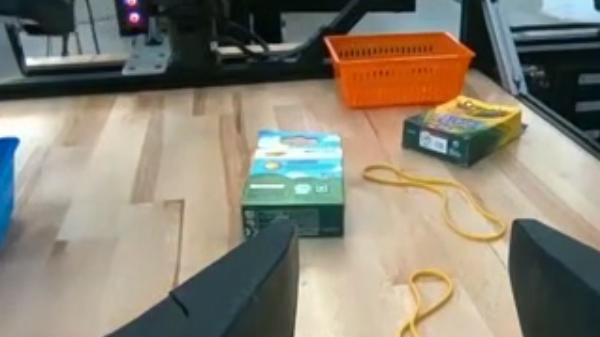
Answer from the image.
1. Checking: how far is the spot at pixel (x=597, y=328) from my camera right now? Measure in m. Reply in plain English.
I'd say 0.07 m.
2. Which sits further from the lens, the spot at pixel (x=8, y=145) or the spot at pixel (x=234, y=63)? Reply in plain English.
Farther: the spot at pixel (x=234, y=63)
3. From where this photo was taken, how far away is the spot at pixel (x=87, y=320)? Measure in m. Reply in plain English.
It's 0.37 m away.
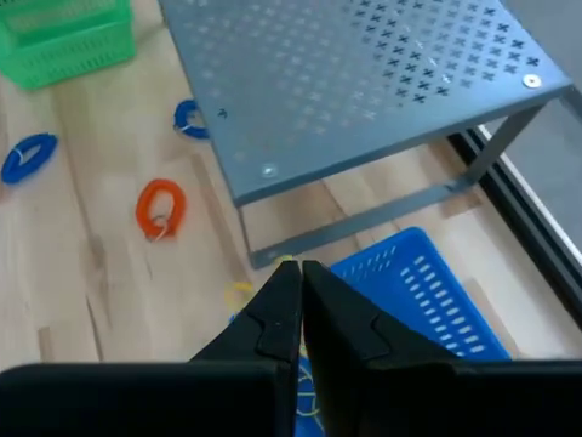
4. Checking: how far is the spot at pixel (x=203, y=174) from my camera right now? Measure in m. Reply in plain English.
I'd say 0.37 m.
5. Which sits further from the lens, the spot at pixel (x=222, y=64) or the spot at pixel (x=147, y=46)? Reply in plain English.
Farther: the spot at pixel (x=147, y=46)
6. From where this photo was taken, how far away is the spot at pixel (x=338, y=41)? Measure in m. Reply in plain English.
It's 0.26 m away.
